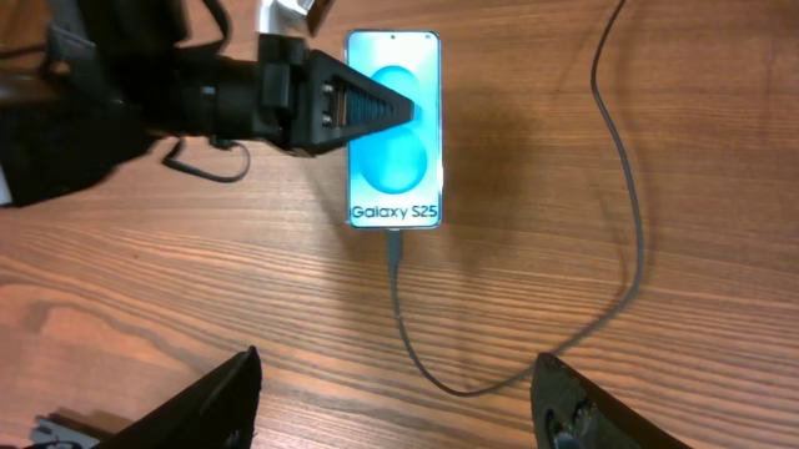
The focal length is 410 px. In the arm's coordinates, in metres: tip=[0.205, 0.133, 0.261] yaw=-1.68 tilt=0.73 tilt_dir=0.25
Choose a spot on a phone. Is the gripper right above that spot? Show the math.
Phone: at (395, 164)
Spot straight below the gripper: (492, 339)
Gap right in the picture ≈ -0.052 m
Gap up in the picture ≈ 0.122 m
Picture right, in the arm's axes = (cos(yaw), sin(yaw)) = (cos(-1.68), sin(-1.68)) = (-0.109, -0.994)
Picture up, in the arm's axes = (-sin(yaw), cos(yaw)) = (0.994, -0.109)
Move = gap right · picture right + gap up · picture up = -0.052 · (-0.109, -0.994) + 0.122 · (0.994, -0.109) = (0.127, 0.038) m
Target = tip + move = (0.205, 0.133) + (0.127, 0.038) = (0.332, 0.171) m
Distance to move = √(0.127² + 0.038²) = 0.133 m
Lined up (within 0.02 m)? 0.133 ≥ 0.02, so no
